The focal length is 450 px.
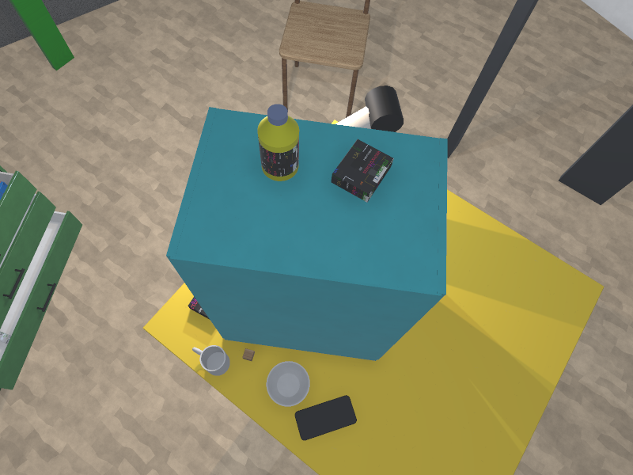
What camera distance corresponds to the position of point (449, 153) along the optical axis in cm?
261.0

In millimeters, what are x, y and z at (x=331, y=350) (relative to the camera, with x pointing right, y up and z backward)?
(39, -304, -1215)

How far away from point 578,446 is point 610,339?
1.838ft

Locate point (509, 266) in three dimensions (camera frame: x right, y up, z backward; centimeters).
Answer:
(60.2, -9.0, -140.9)

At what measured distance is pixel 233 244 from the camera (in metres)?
0.725

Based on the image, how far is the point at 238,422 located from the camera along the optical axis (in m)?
2.012

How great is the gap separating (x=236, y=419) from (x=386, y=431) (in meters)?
1.029

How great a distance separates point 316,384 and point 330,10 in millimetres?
2046

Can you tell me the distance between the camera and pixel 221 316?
1020 mm

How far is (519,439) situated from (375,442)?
0.387 metres

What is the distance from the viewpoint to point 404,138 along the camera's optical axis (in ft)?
2.714

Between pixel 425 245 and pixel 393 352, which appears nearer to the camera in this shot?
pixel 425 245

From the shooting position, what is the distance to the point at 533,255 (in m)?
1.429

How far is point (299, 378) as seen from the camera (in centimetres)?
123.5

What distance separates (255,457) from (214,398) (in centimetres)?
31.6

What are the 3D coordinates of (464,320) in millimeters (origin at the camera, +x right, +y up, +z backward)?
(435, -244, -1331)

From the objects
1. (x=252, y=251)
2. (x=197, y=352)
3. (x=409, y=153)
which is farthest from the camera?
(x=197, y=352)

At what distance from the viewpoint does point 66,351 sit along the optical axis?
2104 millimetres

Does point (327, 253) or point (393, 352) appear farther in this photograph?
point (393, 352)

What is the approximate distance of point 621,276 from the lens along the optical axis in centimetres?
238.9

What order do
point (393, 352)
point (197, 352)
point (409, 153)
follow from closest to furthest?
point (409, 153) < point (197, 352) < point (393, 352)

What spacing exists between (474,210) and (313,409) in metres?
0.812
